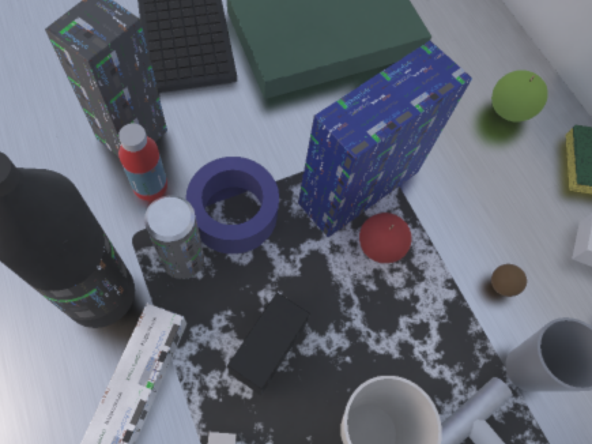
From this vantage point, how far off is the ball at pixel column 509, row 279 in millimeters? about 668 millimeters
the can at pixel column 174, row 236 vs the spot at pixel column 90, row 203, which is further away the spot at pixel column 90, row 203
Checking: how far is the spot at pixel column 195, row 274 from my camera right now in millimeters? about 672 millimeters
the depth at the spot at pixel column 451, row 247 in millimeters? about 721 millimeters
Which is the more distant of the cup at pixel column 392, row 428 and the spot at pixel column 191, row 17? the spot at pixel column 191, row 17
